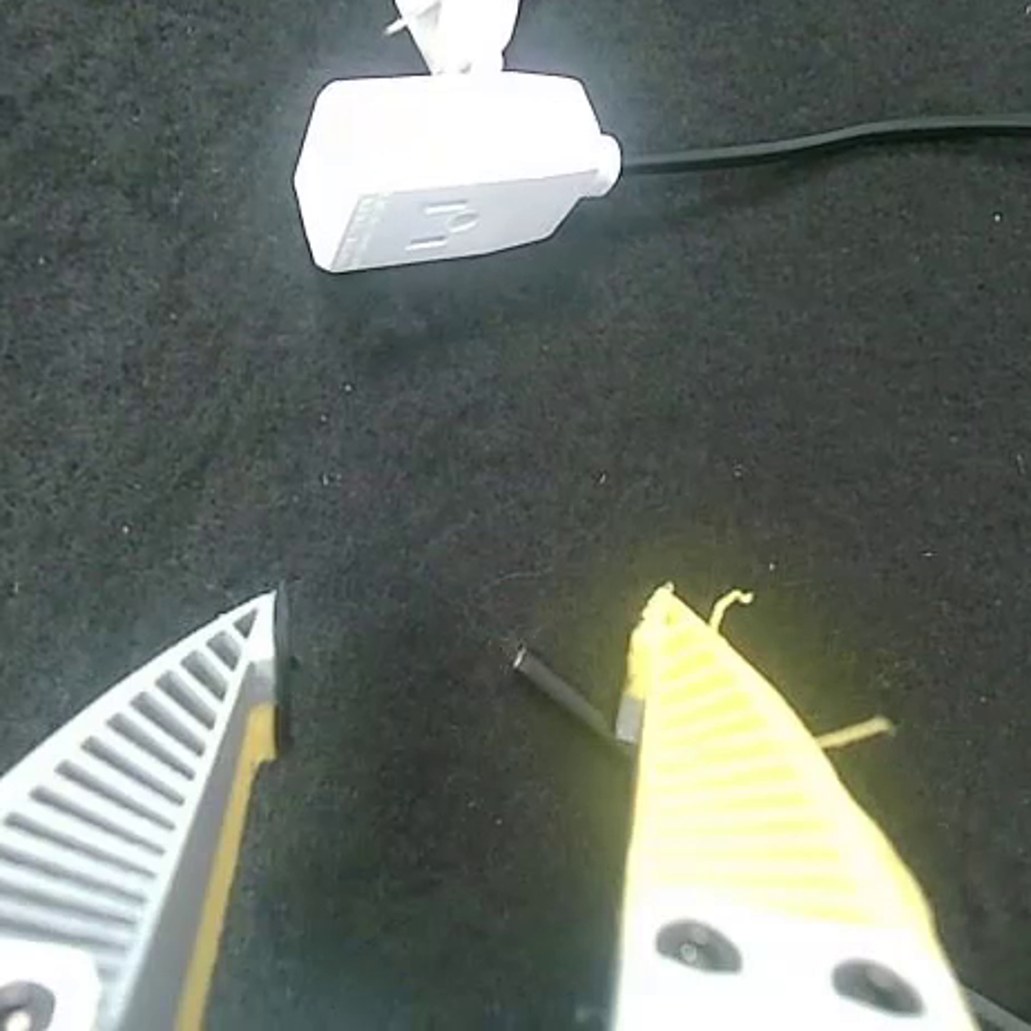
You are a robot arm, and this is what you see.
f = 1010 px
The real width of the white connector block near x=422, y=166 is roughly 3.3 centimetres.
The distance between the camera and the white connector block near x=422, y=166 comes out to 17.0 centimetres.
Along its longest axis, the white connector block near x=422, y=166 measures 5.9 centimetres.
